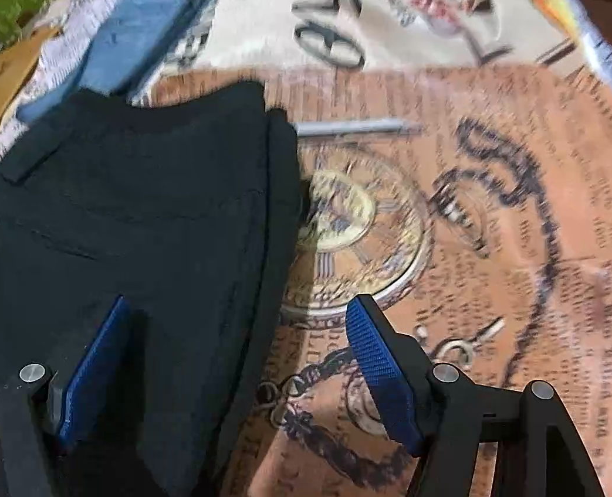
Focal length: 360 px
Prompt: So which is further, the grey pen-like rod @ column 356, row 127 or the black pants @ column 142, row 221? Return JSON.
Response: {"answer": "grey pen-like rod"}

Prompt: Depth of the spot at column 266, row 131 from the viewer (centimeters)? Return JSON.
Response: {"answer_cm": 16.8}

Prompt: In terms of distance from the camera, does the spot at column 177, row 142 exceed the bedspread @ column 511, row 232? Return JSON.
Response: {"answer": false}

Prompt: Which of the spot at column 477, row 123 or the spot at column 378, row 263 is the shorter distance from the camera? Return JSON.
Response: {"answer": "spot at column 378, row 263"}

Prompt: Camera-to-spot at column 127, row 241 range (centimeters)? Return JSON.
Response: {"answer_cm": 15.2}

